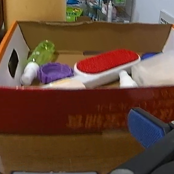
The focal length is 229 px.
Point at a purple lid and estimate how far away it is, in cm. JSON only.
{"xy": [54, 71], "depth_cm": 35.5}
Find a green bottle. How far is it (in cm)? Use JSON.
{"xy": [42, 51], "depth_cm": 40.2}
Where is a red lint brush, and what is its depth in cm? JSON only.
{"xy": [106, 64], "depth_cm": 35.9}
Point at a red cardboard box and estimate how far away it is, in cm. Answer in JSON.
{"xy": [87, 112], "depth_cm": 24.0}
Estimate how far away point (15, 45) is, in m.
0.373
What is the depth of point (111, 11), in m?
2.012
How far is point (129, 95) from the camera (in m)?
0.229
